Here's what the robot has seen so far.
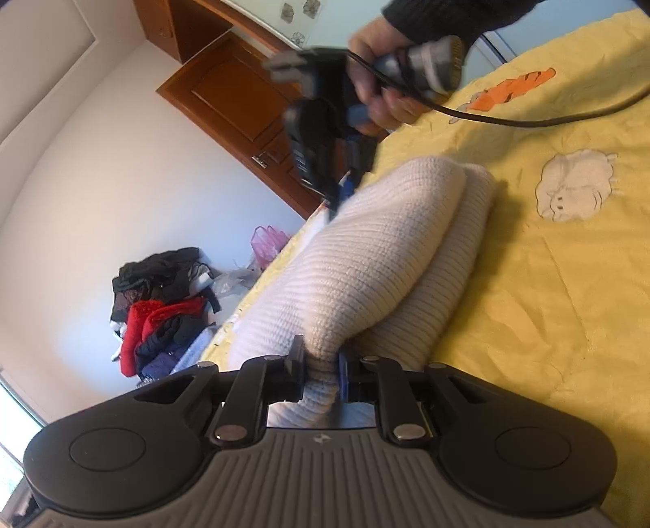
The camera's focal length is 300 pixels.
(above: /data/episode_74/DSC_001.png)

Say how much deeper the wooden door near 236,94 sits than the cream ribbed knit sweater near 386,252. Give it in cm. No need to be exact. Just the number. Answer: 206
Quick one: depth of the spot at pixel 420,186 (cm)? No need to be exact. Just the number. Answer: 15
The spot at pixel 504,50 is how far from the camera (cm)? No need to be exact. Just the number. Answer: 58
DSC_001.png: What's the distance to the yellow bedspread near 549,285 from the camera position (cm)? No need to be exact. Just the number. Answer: 11
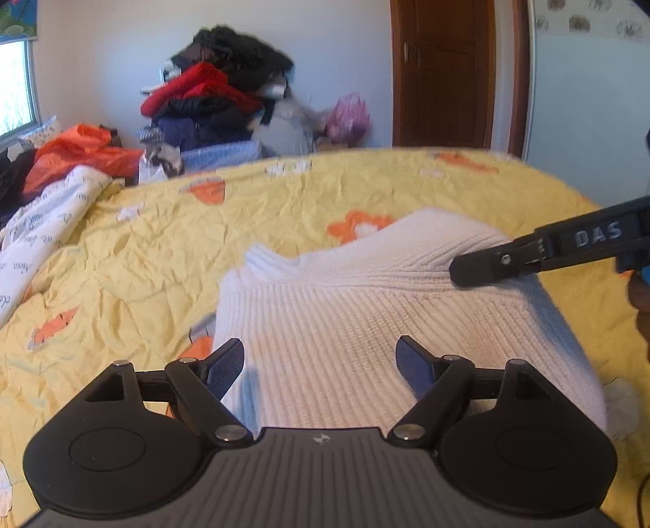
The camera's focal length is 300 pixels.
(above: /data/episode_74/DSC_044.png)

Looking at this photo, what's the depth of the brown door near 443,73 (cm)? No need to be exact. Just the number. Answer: 185
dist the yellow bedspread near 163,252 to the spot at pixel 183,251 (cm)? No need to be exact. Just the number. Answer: 3
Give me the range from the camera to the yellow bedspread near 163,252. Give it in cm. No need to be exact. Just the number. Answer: 38
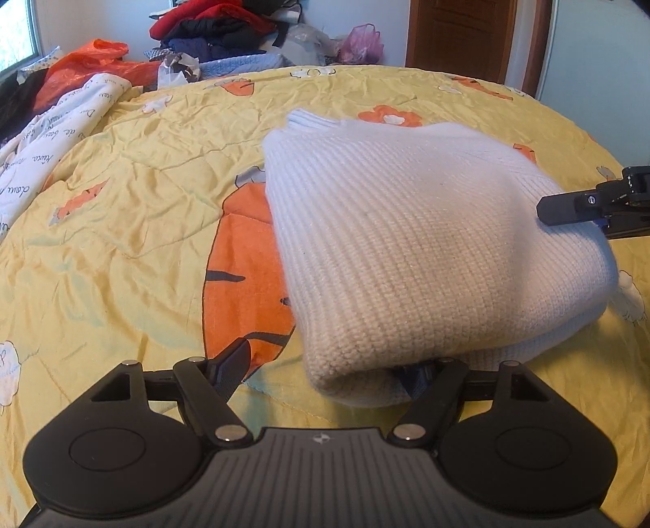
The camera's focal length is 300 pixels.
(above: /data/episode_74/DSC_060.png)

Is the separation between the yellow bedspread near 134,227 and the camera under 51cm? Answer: yep
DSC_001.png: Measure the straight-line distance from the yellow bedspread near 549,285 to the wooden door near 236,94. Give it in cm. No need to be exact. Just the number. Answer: 269
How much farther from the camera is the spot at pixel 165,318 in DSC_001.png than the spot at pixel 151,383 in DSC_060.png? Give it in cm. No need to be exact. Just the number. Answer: 147
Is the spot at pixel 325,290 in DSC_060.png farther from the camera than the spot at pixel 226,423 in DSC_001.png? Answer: yep
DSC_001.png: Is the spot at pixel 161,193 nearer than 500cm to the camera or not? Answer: yep
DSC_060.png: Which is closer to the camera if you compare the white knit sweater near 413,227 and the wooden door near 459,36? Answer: white knit sweater
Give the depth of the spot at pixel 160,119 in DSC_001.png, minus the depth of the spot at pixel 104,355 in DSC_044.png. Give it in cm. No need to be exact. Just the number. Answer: 181
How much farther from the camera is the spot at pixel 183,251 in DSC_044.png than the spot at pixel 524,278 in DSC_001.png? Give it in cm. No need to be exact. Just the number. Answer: 26
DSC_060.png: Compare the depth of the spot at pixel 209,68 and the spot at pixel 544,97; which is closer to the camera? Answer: spot at pixel 209,68
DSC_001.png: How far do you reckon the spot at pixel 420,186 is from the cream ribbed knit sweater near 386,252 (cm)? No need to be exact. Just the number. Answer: 5
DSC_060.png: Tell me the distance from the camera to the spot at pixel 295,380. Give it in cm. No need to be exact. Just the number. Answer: 16
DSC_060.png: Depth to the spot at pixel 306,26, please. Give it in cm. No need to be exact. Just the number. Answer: 139
